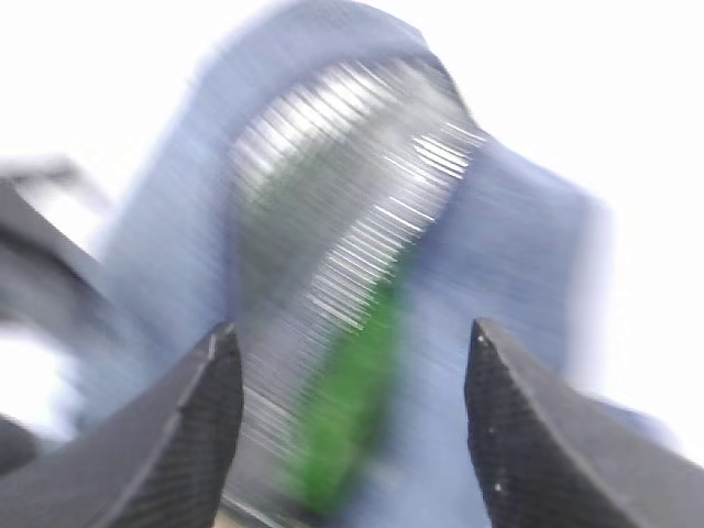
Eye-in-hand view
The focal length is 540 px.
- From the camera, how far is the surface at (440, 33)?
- 0.490 metres
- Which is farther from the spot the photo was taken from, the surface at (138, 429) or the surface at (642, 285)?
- The surface at (642, 285)
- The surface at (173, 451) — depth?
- 0.079 metres
